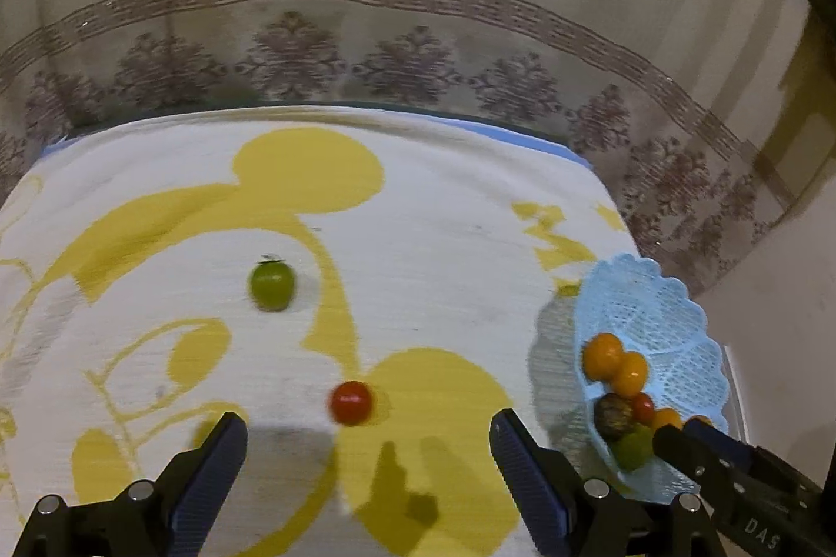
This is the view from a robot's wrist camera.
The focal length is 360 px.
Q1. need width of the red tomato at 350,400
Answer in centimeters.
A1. 2.7

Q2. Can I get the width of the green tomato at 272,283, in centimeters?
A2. 3.3

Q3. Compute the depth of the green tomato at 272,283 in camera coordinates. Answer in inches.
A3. 9.6

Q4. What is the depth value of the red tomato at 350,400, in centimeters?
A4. 21.8

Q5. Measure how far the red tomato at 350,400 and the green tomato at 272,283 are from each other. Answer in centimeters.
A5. 9.7

